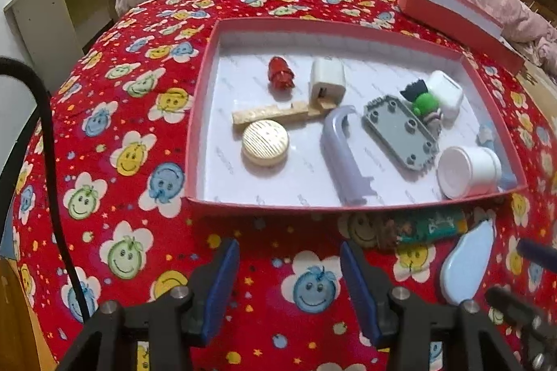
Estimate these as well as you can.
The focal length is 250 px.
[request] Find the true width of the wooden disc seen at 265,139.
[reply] Probably around 3.0 centimeters.
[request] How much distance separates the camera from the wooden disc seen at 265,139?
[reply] Somewhere near 15.9 centimeters.
